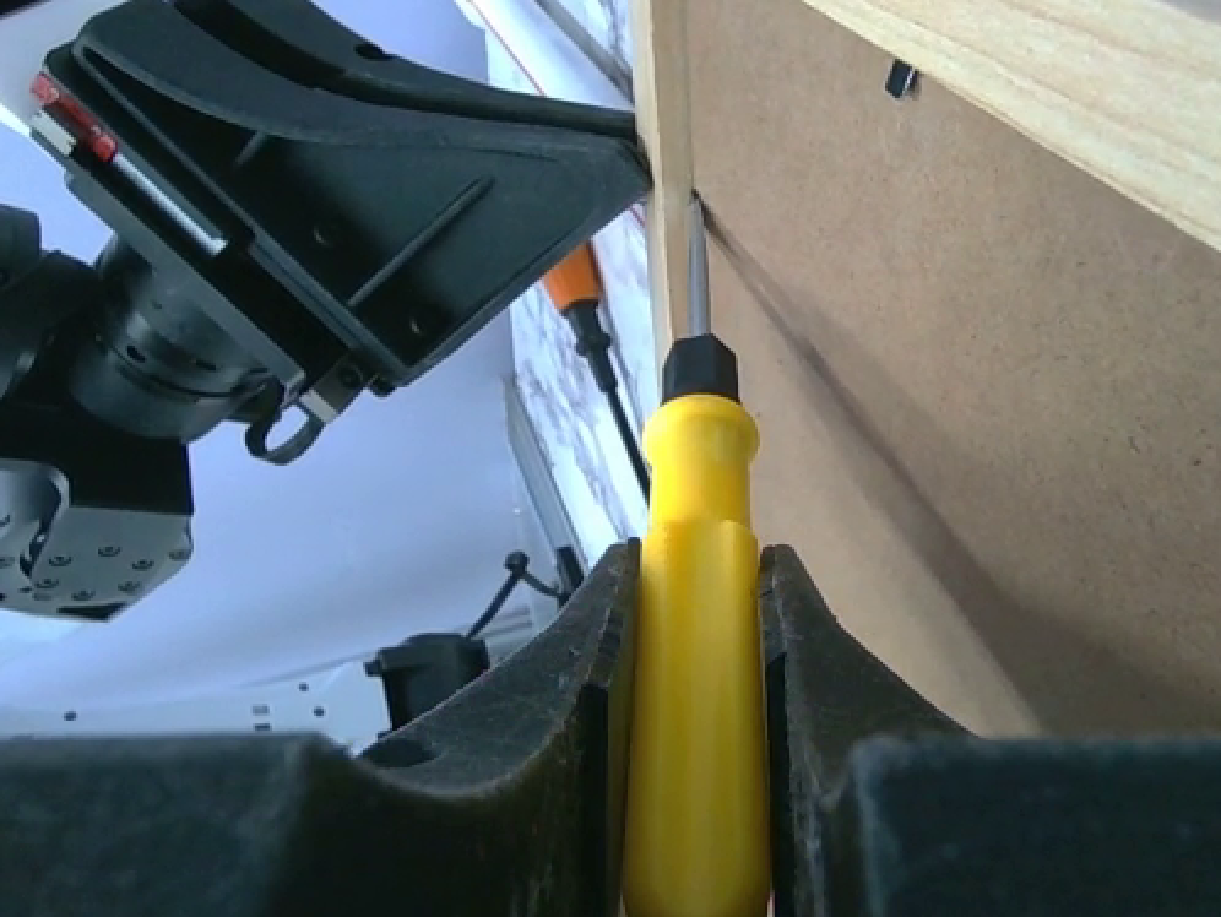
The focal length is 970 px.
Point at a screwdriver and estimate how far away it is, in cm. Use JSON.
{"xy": [699, 874], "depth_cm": 9.4}
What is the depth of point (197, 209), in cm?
21.3
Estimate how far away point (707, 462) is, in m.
0.14
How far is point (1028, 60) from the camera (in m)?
0.09
